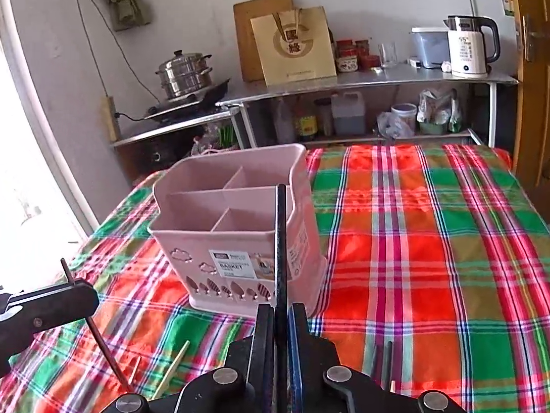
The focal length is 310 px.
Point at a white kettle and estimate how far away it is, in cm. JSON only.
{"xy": [465, 39], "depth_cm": 77.3}
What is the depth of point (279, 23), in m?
1.054
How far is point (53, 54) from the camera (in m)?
0.955
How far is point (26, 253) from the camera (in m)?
2.325
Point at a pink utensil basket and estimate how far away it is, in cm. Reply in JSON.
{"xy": [218, 194], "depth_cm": 28.5}
